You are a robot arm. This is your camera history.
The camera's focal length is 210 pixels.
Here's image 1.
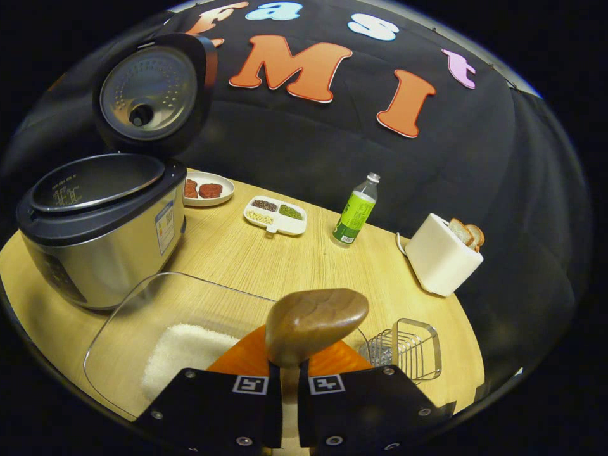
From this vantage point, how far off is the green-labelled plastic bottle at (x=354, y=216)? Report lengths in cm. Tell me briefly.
It's roughly 46.6 cm from the lens.

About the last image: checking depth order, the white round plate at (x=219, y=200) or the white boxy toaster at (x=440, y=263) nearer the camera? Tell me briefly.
It looks like the white boxy toaster is nearer.

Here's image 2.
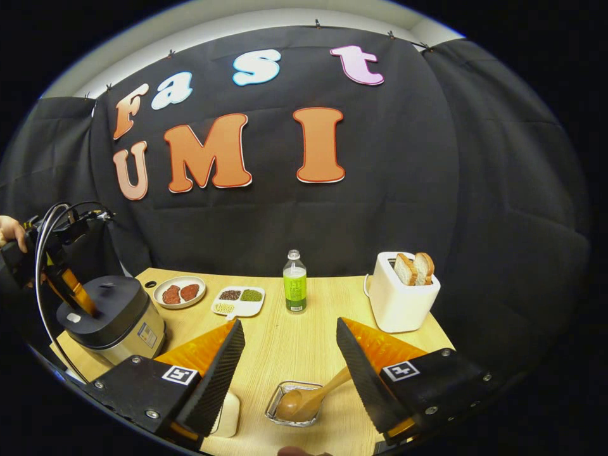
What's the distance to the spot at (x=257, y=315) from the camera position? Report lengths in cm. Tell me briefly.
Estimated at 53.1 cm.

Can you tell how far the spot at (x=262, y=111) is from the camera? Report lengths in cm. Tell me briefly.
It's 60.1 cm away.

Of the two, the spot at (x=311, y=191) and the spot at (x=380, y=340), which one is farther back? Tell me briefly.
Looks like the spot at (x=311, y=191).

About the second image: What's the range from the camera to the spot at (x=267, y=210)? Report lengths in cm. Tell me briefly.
Roughly 72.5 cm.

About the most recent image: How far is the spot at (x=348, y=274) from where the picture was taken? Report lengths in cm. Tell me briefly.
Its depth is about 79.9 cm.

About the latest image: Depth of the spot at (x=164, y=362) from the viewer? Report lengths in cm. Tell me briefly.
I'd estimate 5.9 cm.

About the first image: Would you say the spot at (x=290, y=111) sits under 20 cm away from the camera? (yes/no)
no

